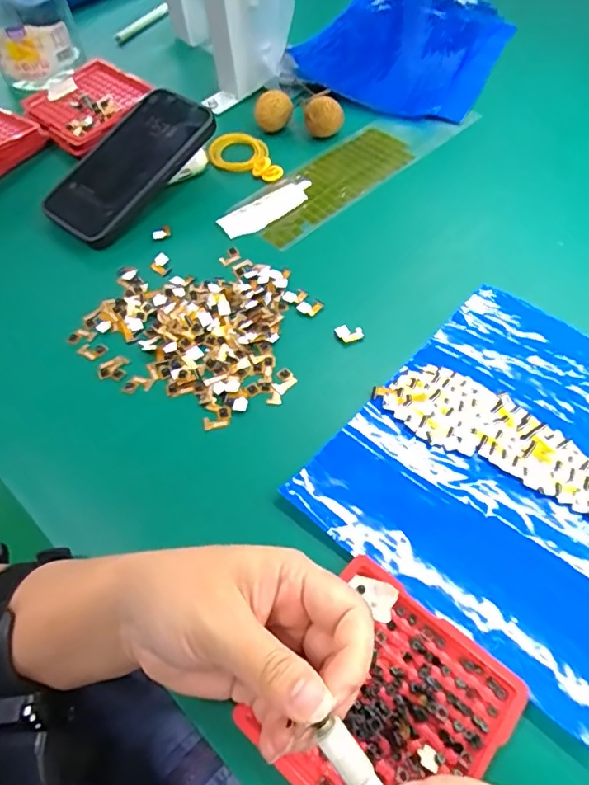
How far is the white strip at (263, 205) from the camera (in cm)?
46.2
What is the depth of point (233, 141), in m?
0.50
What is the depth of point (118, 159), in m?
0.44
